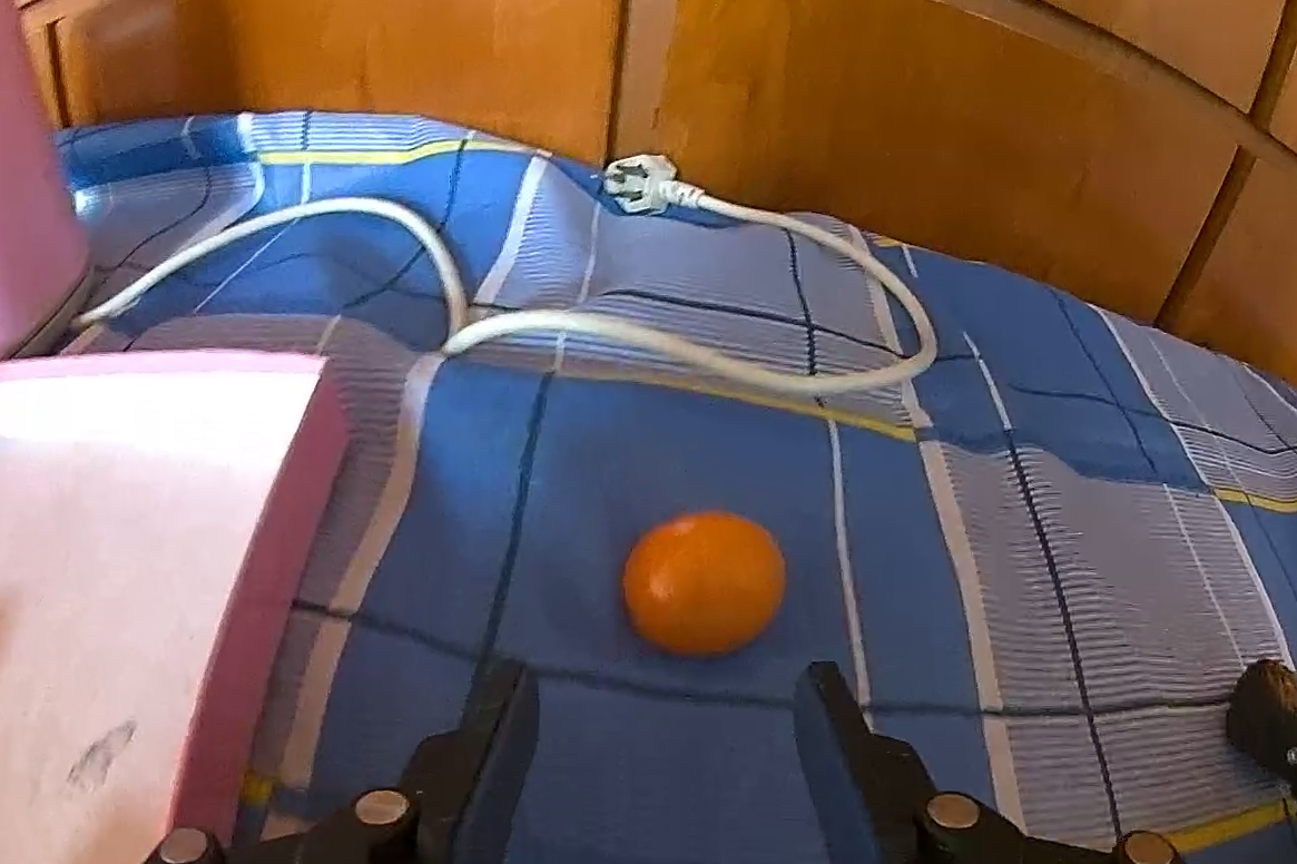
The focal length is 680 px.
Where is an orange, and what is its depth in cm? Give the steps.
Location: (703, 582)
Endpoints: (622, 583), (784, 583)
Size in the image = 784 - 622 = 162 px
Actual size ~ 3.9 cm
Distance = focal length * actual size / size in the image = 680 * 3.9 / 162 = 16.4 cm
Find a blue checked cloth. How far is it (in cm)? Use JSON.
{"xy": [1043, 552], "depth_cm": 20.7}
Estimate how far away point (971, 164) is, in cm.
32.4
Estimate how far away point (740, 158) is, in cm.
33.4
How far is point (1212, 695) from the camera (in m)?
0.175
